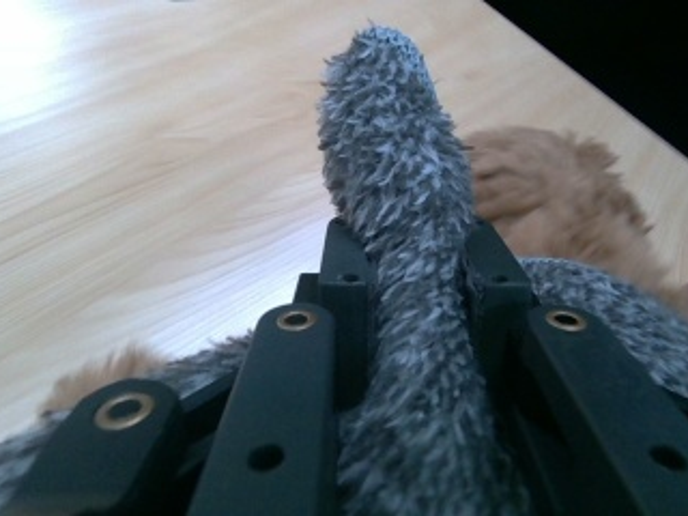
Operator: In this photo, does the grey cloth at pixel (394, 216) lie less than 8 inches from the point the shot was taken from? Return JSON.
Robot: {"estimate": true}
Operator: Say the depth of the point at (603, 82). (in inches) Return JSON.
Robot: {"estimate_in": 18.0}
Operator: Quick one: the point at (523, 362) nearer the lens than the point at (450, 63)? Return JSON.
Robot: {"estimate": true}
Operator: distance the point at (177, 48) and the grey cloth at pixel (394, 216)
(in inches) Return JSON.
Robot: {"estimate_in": 10.4}
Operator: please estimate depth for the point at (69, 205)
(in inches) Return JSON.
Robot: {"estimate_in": 9.0}
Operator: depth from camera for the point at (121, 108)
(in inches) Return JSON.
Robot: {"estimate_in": 10.4}
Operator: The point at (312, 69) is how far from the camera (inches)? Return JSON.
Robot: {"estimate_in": 12.7}
